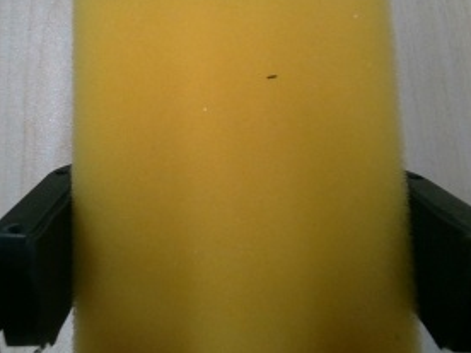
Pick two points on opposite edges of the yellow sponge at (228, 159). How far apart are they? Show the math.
Physical span: about 6.1 cm
Opposite edges: (73, 161), (399, 158)
Span in pixels = sqrt((399 - 73)^2 + (161 - 158)^2) = 326 px
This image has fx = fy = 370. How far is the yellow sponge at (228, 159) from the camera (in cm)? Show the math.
Depth = focal length * physical span / span in pixels = 370 * 6.1 / 326 = 6.9 cm
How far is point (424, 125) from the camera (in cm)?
11.1
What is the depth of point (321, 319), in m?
0.07
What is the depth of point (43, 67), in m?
0.12
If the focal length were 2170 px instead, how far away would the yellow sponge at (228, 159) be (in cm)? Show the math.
Depth = focal length * physical span / span in pixels = 2170 * 6.1 / 326 = 40.6 cm
